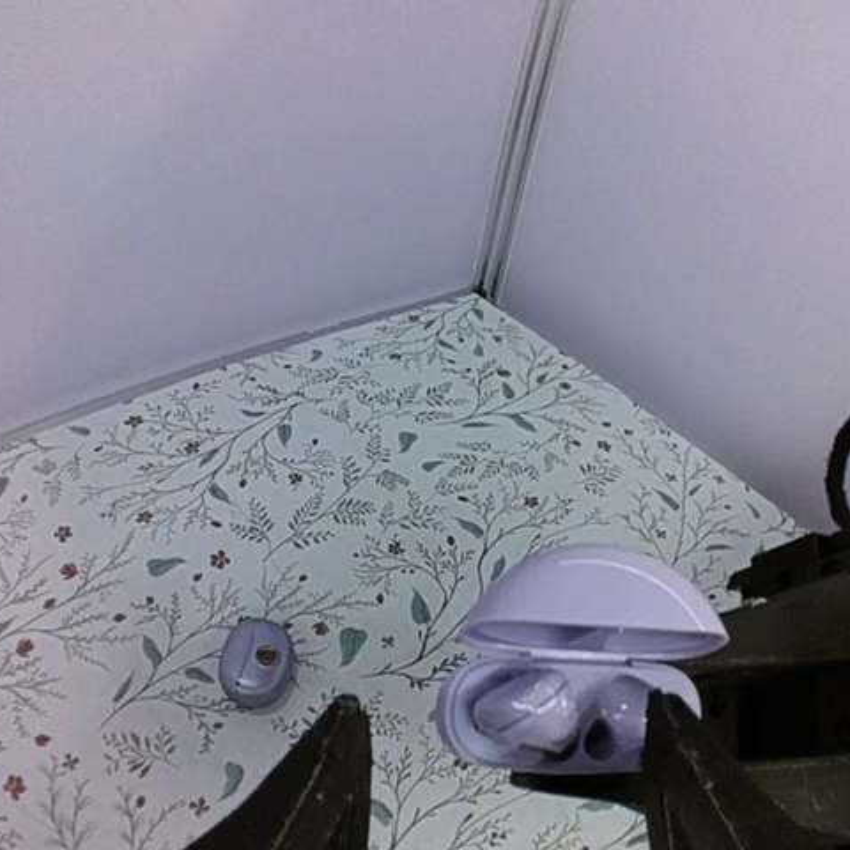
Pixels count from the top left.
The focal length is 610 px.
> where's the lavender charging case near <601, 615> from the tool tip, lateral vertical and depth
Answer in inches.
Right 0.6 in, up 0.7 in, forward 0.3 in.
> How far are the tips of the gripper jaws from the tiny rounded greyish-lavender earbud near <530, 709> in inches?
0.3 in.
